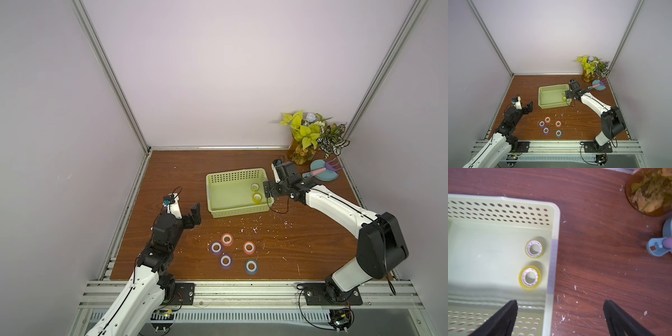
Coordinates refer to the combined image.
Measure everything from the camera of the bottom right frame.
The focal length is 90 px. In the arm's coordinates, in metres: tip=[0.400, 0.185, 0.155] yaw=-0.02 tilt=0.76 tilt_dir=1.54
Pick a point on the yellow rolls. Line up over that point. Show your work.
Yellow rolls: pixel (521, 277)
Going straight down, the gripper lands at: (558, 293)
Error right in the image ≈ -0.083 m
Error up in the image ≈ 0.031 m
Image right, in the arm's axes = (cos(yaw), sin(yaw)) = (cos(-0.02), sin(-0.02)) = (1.000, -0.020)
Image up, in the arm's axes = (-sin(yaw), cos(yaw)) = (0.020, 1.000)
Move = error right × image right + error up × image up = -0.083 × (1.000, -0.020) + 0.031 × (0.020, 1.000) = (-0.082, 0.033) m
Goal = tip + move = (0.400, 0.185) + (-0.082, 0.033) = (0.318, 0.218) m
Distance to move = √((-0.082)² + 0.033²) = 0.088 m
Lined up to begin with (within 0.02 m)? 0.088 ≥ 0.02, so no
